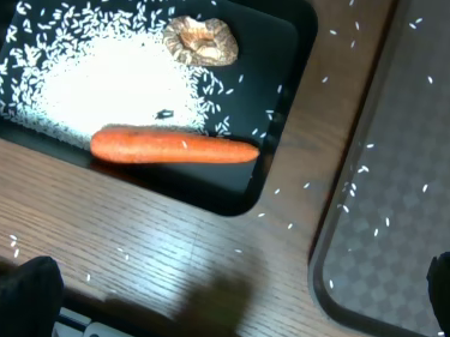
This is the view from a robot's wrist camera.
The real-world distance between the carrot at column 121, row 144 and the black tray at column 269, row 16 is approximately 17 centimeters.
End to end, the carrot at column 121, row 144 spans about 14 centimeters.
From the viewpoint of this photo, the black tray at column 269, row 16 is 35 centimeters away.
